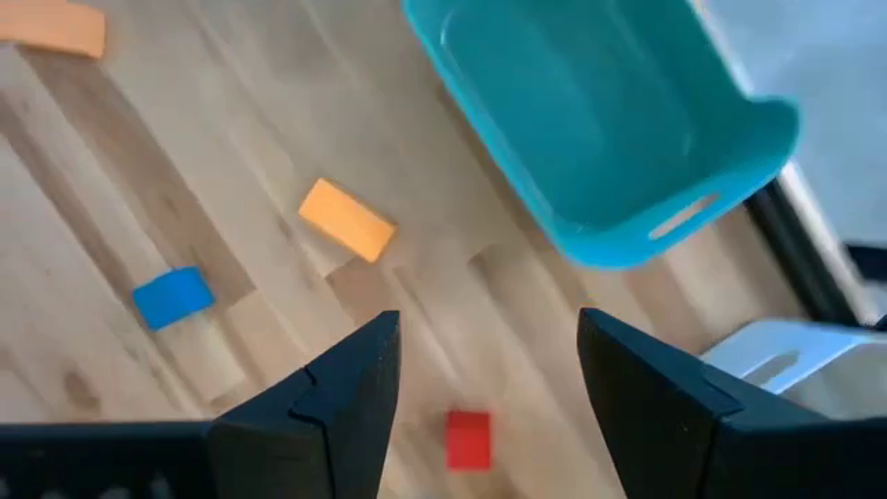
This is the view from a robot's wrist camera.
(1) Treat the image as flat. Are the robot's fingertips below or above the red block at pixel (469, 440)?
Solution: Above
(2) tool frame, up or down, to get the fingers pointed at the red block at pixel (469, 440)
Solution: Down
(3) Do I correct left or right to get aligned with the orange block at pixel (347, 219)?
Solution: Left
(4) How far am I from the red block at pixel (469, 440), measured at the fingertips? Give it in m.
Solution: 0.220 meters
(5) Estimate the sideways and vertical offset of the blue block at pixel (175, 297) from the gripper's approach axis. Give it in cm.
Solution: Left 19.0 centimeters; down 7.4 centimeters
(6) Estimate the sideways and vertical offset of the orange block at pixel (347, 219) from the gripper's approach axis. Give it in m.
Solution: Left 0.080 meters; down 0.030 meters
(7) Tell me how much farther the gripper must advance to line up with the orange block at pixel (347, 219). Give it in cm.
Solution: 19.3 centimeters
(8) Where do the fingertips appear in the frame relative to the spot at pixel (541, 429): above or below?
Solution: Above
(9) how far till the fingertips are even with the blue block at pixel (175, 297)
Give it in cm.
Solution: 16.5 centimeters
